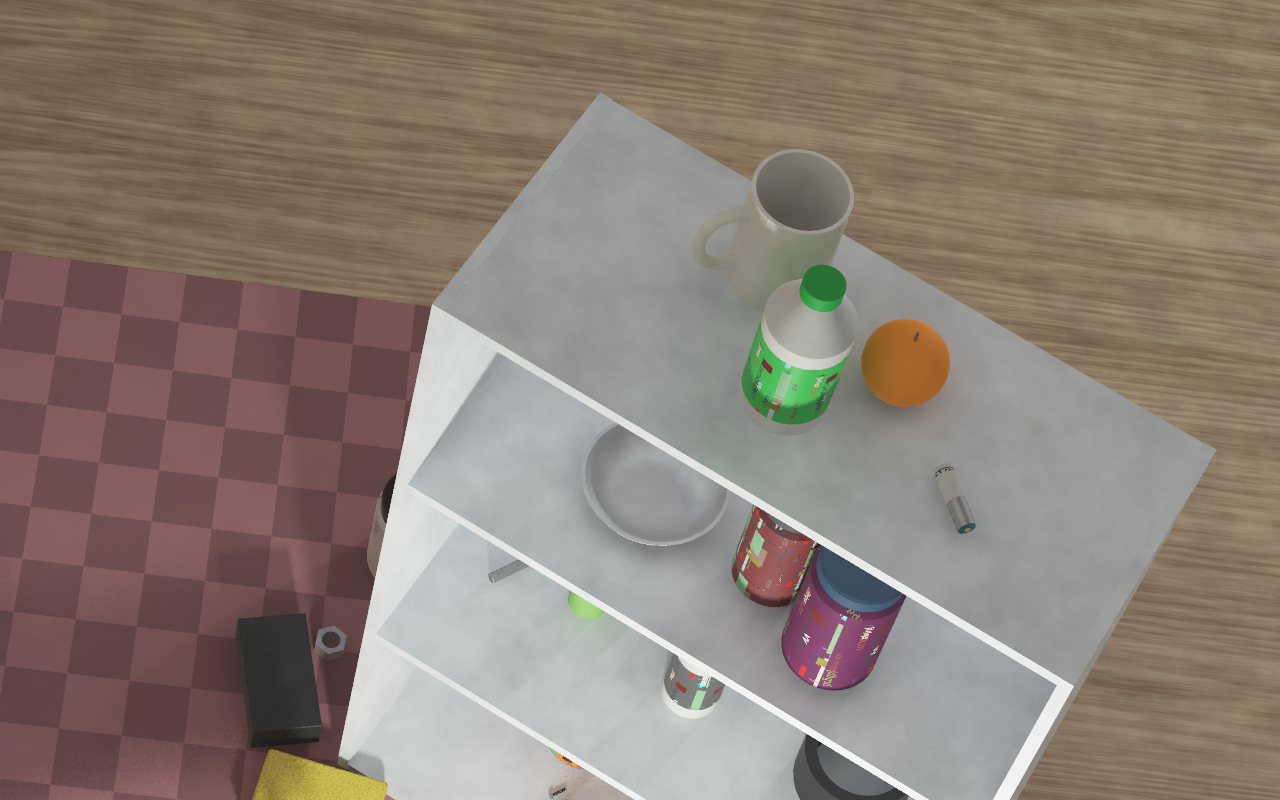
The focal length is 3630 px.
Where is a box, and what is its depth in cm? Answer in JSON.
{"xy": [278, 680], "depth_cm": 317.2}
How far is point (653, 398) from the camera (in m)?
2.552
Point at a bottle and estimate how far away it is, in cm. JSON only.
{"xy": [799, 353], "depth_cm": 246.8}
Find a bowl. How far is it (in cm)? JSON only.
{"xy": [648, 490], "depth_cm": 279.0}
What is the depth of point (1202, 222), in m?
4.630
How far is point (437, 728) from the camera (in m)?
3.198
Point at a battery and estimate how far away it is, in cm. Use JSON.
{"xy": [954, 498], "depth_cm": 253.2}
